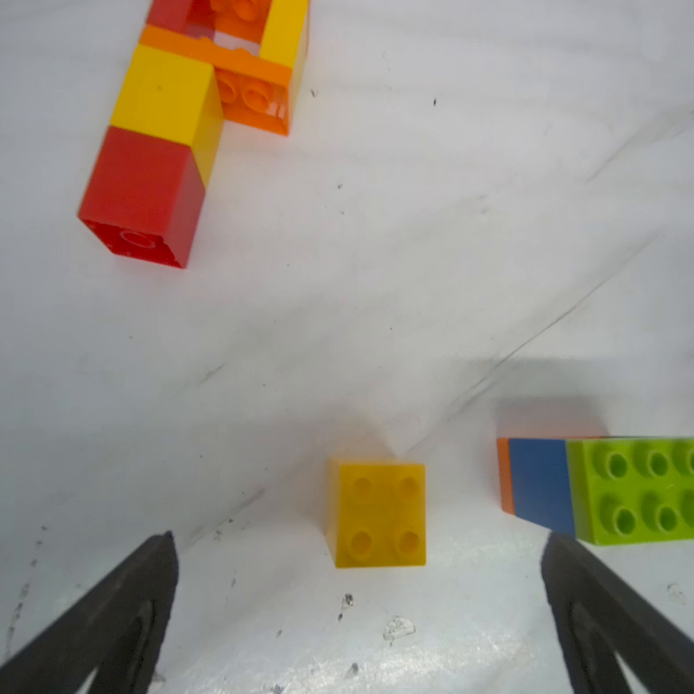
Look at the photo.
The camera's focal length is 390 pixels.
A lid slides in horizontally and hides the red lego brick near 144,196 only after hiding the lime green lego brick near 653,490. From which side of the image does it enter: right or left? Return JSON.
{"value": "right"}
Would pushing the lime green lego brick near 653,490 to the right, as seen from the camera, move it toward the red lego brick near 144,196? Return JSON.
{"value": "no"}
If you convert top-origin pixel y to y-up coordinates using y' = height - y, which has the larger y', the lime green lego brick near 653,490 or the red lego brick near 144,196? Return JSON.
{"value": "the red lego brick"}
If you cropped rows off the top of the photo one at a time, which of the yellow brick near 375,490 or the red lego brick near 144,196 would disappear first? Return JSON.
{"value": "the red lego brick"}
